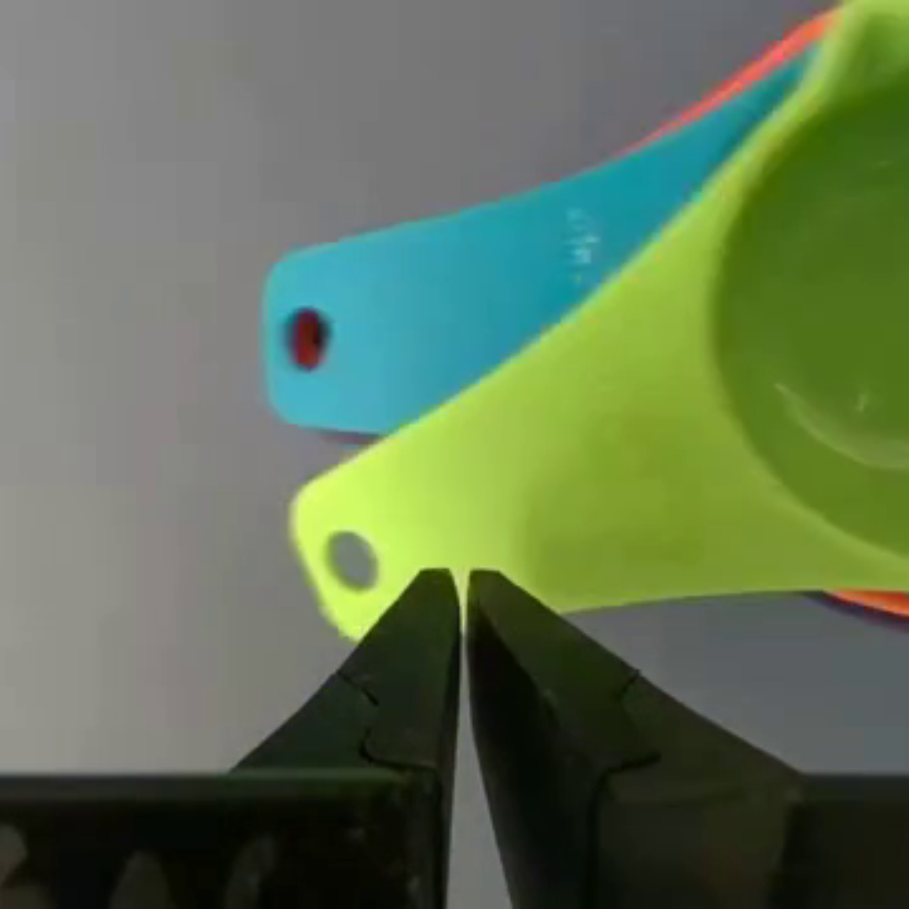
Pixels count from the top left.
1. If every pixel's x is replaced by image width minus x, does the green cup @ (x=885, y=279) then sit to the right or left of the green handle @ (x=453, y=516)?
left
2. In a Ken Burns effect going from the green handle @ (x=453, y=516) to the green cup @ (x=885, y=279), does the view drift right or left?
right
